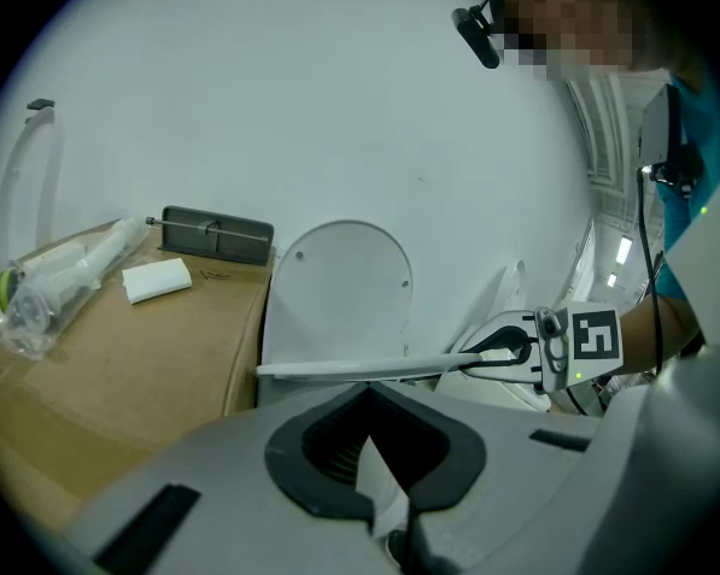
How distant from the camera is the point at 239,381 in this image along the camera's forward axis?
0.515 feet

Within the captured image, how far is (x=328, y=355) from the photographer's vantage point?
47.4 centimetres

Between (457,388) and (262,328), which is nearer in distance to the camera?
(262,328)

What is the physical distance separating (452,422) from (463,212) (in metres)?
0.877

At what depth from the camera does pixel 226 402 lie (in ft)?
0.402

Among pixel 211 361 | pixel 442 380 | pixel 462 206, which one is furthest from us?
pixel 442 380

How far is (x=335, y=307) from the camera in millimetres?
429

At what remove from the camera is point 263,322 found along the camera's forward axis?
1.246ft

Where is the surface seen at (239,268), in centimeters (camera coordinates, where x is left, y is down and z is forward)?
(27.9, -4.6, 37.9)

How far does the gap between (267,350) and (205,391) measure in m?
0.299

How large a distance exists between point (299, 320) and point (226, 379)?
26.6cm

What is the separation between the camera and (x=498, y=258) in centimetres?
91.0

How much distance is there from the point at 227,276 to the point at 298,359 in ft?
0.881

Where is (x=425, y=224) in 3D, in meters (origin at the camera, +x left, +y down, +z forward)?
(-0.259, -0.253, 0.685)

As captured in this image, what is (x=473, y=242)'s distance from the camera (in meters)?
0.800

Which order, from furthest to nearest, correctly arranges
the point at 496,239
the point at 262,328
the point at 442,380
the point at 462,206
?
the point at 442,380
the point at 496,239
the point at 462,206
the point at 262,328

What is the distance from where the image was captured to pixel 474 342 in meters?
0.204

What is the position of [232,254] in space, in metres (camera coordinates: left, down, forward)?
(0.325, -0.085, 0.409)

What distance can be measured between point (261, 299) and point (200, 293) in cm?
10.5

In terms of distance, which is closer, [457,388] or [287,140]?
[287,140]

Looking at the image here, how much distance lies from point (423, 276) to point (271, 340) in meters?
0.656

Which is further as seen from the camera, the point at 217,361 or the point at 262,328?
the point at 262,328

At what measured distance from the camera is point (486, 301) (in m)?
1.036
